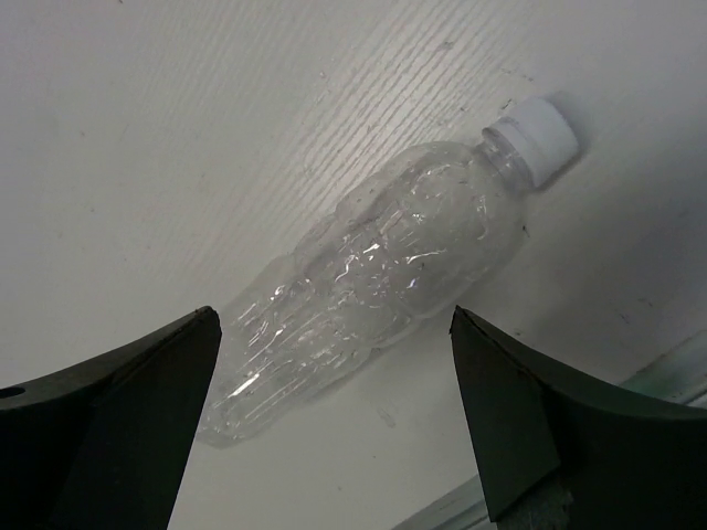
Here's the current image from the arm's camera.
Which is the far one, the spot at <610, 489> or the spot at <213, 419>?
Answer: the spot at <213, 419>
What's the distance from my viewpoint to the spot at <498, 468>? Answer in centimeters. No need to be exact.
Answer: 10 cm
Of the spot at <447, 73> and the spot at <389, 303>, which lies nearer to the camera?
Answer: the spot at <447, 73>
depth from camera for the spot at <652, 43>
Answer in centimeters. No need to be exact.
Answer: 16 cm
